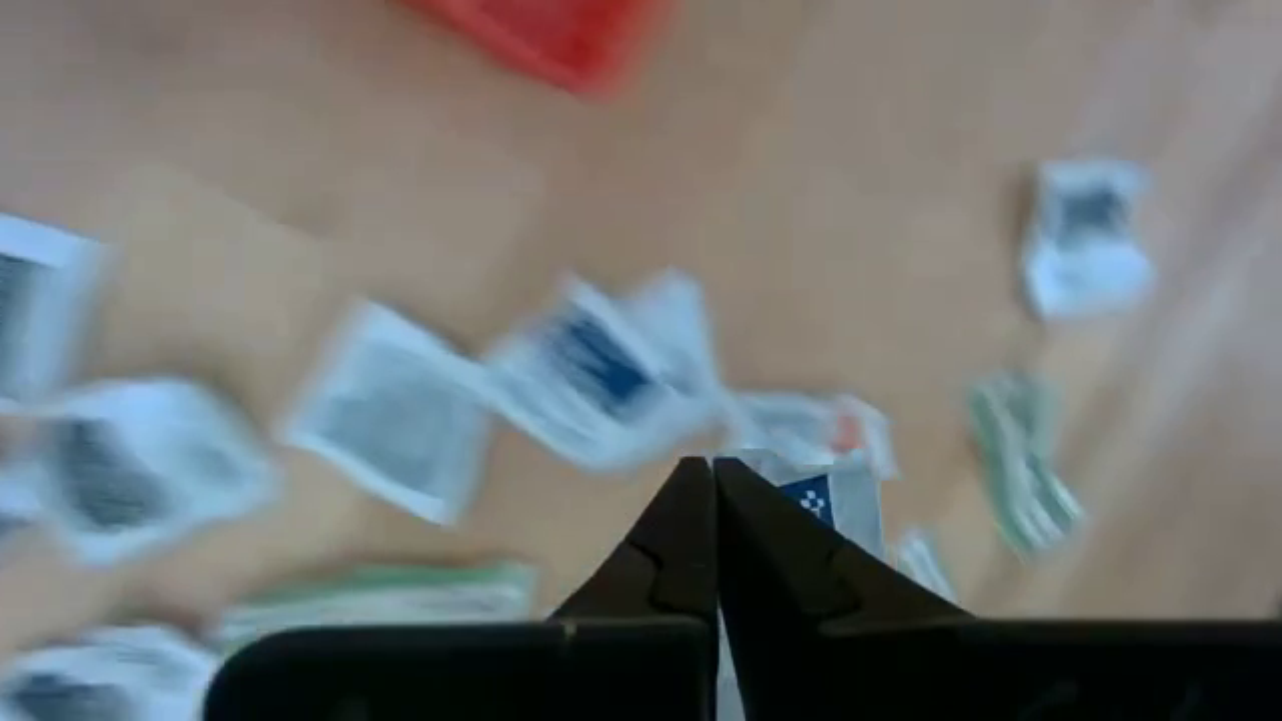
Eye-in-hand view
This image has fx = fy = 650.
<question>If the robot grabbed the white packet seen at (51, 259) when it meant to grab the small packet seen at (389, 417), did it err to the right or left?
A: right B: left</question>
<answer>B</answer>
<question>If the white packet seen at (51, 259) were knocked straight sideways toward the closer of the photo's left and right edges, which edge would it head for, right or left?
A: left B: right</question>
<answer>A</answer>
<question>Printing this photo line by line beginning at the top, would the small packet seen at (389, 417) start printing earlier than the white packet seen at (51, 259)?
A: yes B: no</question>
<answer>B</answer>
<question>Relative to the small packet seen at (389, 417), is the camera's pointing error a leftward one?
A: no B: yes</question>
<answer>A</answer>
